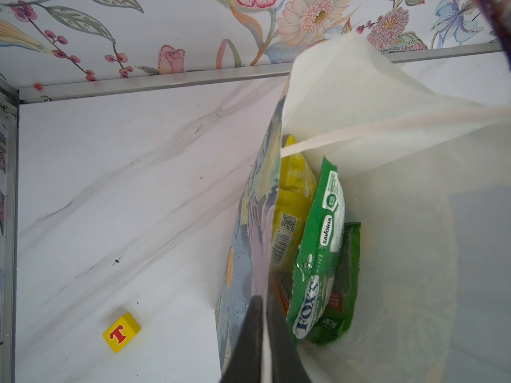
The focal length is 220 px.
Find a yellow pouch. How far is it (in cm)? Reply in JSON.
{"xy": [298, 180], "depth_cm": 19.4}
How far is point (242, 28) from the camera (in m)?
0.377
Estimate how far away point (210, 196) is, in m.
0.352
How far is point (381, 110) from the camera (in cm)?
13.4
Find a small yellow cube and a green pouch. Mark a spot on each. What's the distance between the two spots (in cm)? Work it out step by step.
Small yellow cube: pixel (124, 330), depth ≈ 27.7 cm
Green pouch: pixel (332, 325), depth ≈ 23.9 cm
Gap across the image ≈ 25.9 cm
Depth gap = 27.7 − 23.9 = 3.8 cm
Distance = √(gap across the image² + depth gap²) = √(25.9² + 3.8²) = 26.2 cm
